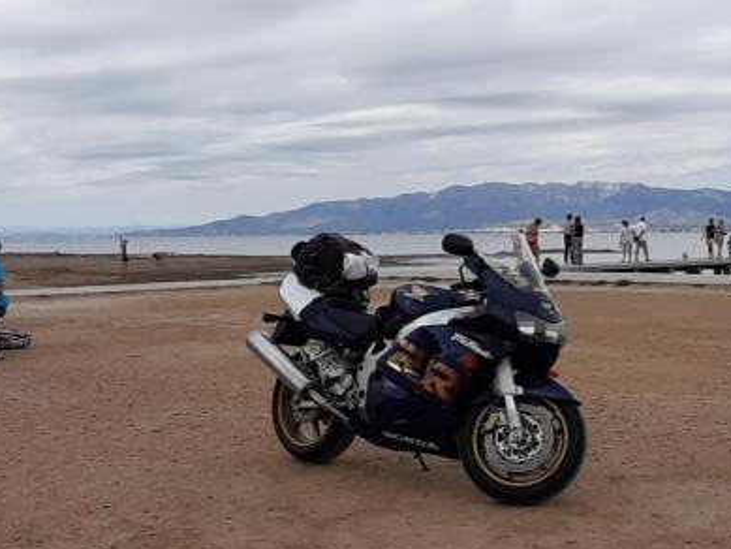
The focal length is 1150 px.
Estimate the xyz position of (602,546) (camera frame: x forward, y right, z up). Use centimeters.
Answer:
(532, 112, -128)

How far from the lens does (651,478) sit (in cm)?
671

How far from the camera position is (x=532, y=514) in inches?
233

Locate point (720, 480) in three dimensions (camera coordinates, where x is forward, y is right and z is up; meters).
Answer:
(6.62, 2.08, -1.21)

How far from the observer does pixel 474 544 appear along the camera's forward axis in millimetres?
5426

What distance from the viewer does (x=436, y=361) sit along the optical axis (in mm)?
6314

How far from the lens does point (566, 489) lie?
20.9ft

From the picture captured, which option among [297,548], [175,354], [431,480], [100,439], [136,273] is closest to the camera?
[297,548]

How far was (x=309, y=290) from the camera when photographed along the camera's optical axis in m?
7.50

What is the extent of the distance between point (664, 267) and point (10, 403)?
2939 cm

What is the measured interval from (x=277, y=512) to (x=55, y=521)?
1.14 meters

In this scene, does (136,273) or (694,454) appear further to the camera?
(136,273)

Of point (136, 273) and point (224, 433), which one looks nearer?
point (224, 433)

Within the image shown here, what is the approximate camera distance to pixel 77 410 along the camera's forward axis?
9.33 m

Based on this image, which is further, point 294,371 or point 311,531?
point 294,371

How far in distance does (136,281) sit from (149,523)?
95.3 ft

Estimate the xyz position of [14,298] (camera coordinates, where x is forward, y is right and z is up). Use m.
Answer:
(24.49, -7.32, -0.52)

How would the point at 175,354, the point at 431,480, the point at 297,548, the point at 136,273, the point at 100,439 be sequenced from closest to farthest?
1. the point at 297,548
2. the point at 431,480
3. the point at 100,439
4. the point at 175,354
5. the point at 136,273

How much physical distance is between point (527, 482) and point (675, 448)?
1903 mm

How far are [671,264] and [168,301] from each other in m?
20.5

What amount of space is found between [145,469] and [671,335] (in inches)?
376

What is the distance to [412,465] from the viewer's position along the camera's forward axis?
23.9ft

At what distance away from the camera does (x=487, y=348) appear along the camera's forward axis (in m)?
6.14
